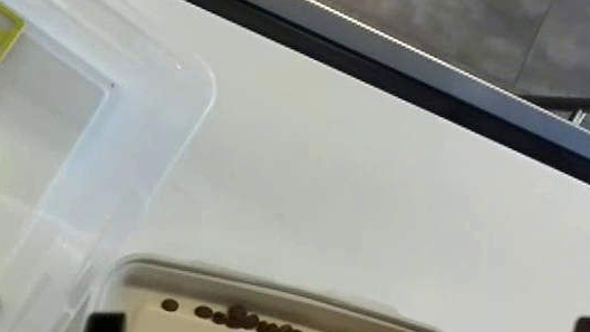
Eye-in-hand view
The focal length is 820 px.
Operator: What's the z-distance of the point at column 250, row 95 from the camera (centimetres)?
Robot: 51.7 centimetres, roughly.
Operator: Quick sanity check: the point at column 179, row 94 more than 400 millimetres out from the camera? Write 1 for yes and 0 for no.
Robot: 1
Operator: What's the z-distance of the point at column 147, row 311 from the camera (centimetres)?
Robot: 50.7 centimetres from the camera.
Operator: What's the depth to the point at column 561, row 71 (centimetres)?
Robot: 161.0 centimetres, roughly.
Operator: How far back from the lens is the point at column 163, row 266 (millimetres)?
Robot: It's roughly 498 millimetres from the lens.
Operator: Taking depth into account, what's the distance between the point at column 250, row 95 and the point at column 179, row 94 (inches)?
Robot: About 1.8 inches.
